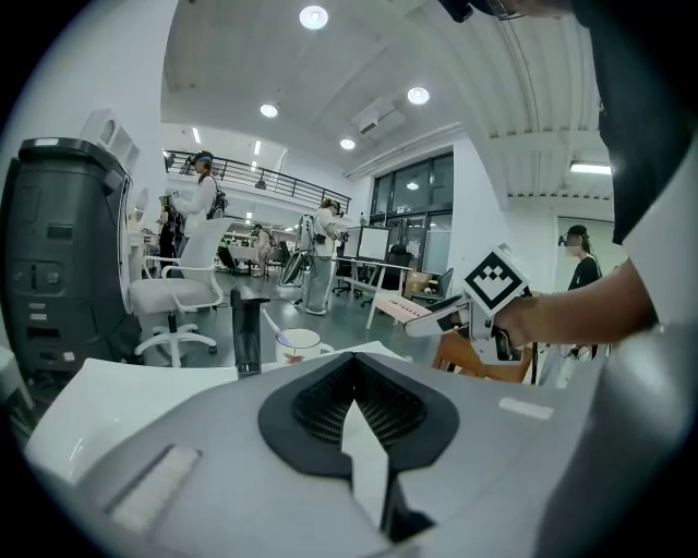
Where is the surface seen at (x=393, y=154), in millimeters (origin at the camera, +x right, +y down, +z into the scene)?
(1403, -4099, 4676)

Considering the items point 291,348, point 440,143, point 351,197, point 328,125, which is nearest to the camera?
point 291,348

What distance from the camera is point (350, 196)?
22.068 ft

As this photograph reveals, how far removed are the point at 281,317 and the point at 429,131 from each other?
5.75 metres

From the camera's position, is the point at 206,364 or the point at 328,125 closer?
the point at 206,364

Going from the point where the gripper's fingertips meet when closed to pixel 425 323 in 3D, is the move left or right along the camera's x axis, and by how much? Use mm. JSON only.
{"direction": "right", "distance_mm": 104}

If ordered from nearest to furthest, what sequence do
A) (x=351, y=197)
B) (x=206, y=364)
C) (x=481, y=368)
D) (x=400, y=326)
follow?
(x=206, y=364) → (x=481, y=368) → (x=400, y=326) → (x=351, y=197)

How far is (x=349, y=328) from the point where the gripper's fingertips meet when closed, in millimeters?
1669

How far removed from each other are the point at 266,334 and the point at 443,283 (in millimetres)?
1934

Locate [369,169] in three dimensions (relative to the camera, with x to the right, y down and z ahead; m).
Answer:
(0.698, -4.145, 5.686)

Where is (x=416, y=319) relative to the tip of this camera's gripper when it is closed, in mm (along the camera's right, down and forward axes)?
(93, 14, 133)

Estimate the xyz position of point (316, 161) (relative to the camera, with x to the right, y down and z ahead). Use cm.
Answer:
(-134.0, -451.7, 563.8)

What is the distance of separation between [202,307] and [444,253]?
16.602 feet

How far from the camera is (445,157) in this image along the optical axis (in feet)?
12.78

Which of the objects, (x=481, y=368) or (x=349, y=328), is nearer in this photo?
(x=481, y=368)

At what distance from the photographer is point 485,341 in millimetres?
184

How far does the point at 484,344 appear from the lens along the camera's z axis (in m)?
0.18

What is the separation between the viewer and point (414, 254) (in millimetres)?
4786

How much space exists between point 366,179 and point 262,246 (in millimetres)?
4880

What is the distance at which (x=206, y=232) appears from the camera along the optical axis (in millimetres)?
859

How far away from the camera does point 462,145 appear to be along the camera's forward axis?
3.10 metres

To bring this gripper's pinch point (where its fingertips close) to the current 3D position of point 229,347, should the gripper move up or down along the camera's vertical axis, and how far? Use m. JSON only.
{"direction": "down", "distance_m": 0.447}

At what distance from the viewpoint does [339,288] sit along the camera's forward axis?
11.387 ft

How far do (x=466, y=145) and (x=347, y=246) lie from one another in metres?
4.26

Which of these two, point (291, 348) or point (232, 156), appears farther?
point (232, 156)

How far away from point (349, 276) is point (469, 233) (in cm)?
291.8

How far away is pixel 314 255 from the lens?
194.2cm
